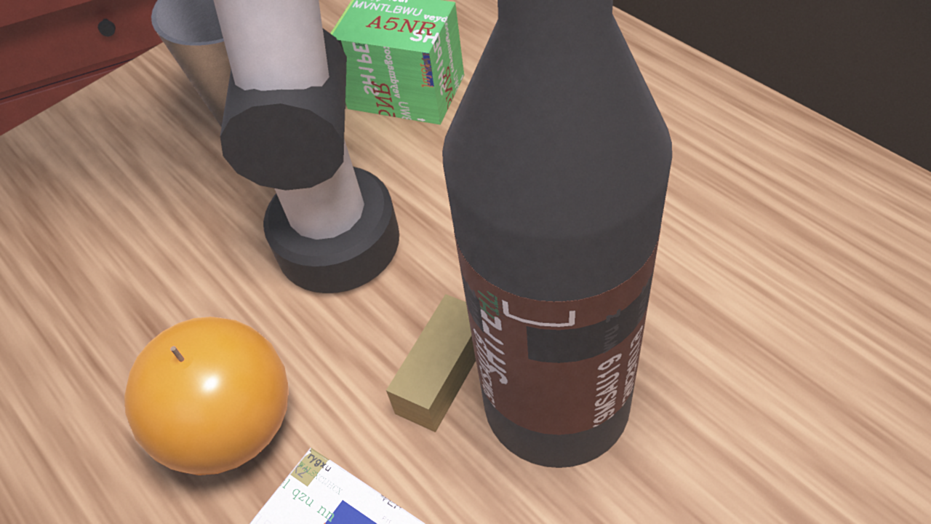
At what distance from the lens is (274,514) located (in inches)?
12.88

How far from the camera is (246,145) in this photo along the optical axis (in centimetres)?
37.3

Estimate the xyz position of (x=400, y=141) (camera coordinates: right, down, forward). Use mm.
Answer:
(-44, -81, 536)

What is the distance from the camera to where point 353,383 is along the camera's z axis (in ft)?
1.42

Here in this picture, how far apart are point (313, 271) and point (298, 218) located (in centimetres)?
3.1

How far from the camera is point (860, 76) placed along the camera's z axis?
1.558ft

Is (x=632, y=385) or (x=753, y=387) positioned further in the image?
(x=753, y=387)

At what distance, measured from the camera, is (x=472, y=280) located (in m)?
0.29

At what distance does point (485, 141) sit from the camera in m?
0.24

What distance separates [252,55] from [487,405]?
0.632ft

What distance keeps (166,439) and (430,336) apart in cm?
13.4

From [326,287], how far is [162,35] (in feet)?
0.59

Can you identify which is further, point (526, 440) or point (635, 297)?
point (526, 440)

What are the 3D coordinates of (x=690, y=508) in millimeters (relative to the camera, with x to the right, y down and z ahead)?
(106, 116, 376)

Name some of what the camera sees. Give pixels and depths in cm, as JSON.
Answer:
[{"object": "block", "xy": [435, 367], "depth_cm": 40.2}]

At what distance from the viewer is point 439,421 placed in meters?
0.41

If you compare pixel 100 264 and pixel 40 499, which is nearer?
pixel 40 499

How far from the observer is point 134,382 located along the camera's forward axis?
0.37 metres
